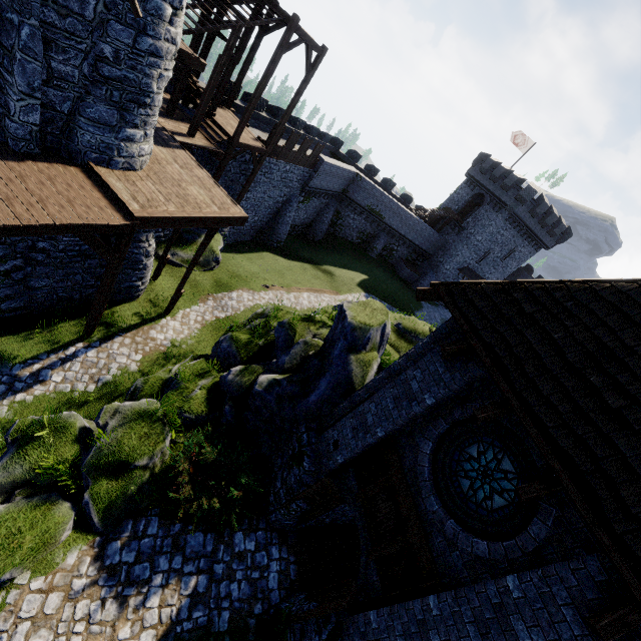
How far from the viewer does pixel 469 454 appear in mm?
6262

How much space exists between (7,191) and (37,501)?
699 cm

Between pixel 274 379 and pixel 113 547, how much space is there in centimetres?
522

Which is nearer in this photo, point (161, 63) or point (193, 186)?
point (161, 63)

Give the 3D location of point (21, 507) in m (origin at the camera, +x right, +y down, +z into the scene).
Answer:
(-6.42, 4.01, 6.88)

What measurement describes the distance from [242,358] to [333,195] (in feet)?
90.6

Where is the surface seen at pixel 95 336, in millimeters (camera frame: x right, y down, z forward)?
(-8676, 599, 12367)

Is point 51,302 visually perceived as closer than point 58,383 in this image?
No

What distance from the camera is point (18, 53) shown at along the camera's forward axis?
7082 mm

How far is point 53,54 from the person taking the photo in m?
7.53

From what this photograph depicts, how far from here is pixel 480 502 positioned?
5832 mm

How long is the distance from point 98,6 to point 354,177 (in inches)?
1164

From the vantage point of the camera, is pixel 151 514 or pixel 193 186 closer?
pixel 151 514

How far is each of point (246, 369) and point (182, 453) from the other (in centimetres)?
321

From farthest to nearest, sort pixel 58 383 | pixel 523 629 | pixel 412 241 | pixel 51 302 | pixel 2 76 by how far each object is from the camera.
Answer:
pixel 412 241, pixel 51 302, pixel 58 383, pixel 2 76, pixel 523 629

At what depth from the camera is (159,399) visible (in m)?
9.64

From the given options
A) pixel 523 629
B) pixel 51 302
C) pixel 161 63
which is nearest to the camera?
pixel 523 629

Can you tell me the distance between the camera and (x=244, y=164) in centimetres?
2108

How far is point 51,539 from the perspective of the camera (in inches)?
262

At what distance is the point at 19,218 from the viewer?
704 centimetres

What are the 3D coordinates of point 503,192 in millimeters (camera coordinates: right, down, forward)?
(21636, -15116, 37938)

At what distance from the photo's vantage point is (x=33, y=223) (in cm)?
717

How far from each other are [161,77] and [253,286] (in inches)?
493
